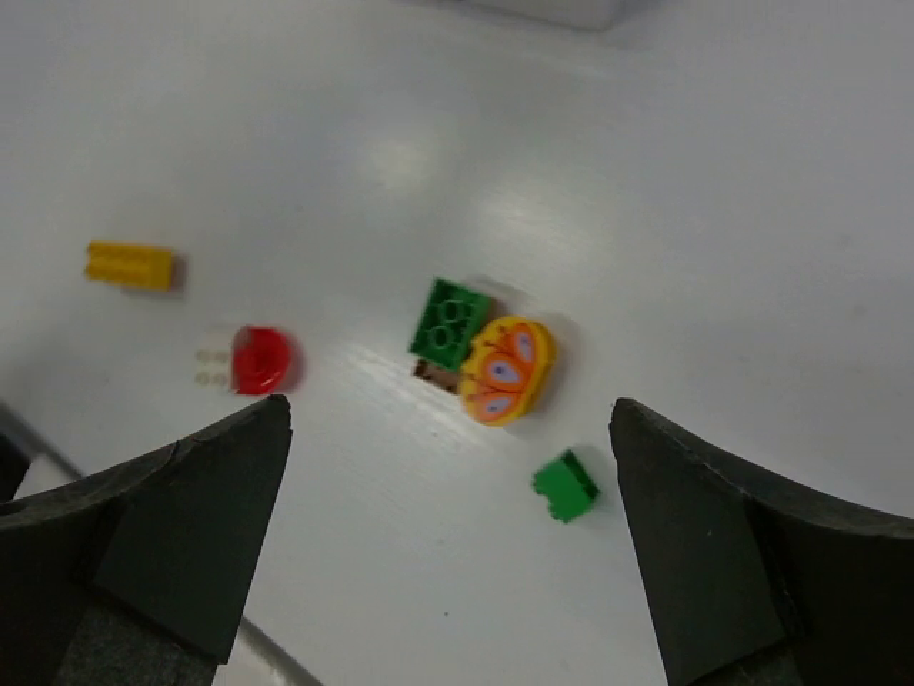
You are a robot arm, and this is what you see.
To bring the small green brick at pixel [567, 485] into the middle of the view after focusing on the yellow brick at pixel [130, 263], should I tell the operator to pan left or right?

right

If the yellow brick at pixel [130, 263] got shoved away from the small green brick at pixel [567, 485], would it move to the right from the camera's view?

no

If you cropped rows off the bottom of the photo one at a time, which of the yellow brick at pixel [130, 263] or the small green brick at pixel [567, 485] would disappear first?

the small green brick

